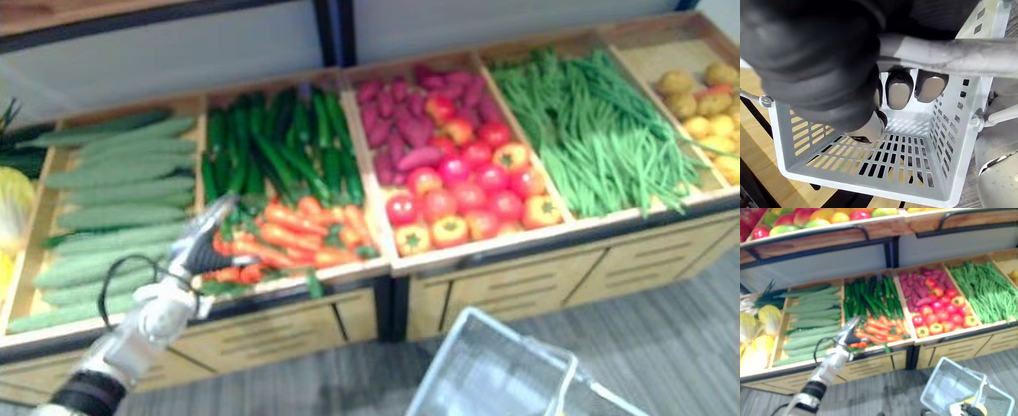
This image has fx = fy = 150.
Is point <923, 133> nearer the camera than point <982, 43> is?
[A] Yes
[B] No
[B] No
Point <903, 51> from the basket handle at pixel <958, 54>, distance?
2.3 centimetres
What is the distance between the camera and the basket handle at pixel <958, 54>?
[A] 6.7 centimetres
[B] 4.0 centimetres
[A] 6.7 centimetres
